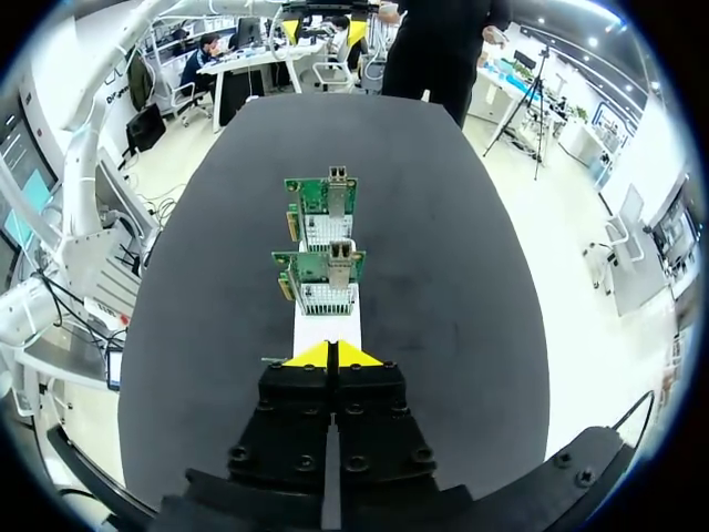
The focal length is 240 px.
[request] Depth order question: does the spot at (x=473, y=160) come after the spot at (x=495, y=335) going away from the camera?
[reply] Yes
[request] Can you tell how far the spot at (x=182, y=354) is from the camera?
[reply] The depth is 248 millimetres.
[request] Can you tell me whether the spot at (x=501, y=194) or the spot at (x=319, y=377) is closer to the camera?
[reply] Should be the spot at (x=319, y=377).
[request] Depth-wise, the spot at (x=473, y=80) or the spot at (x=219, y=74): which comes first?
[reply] It's the spot at (x=473, y=80).
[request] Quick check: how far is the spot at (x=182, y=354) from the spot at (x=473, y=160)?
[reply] Roughly 684 millimetres in a straight line.
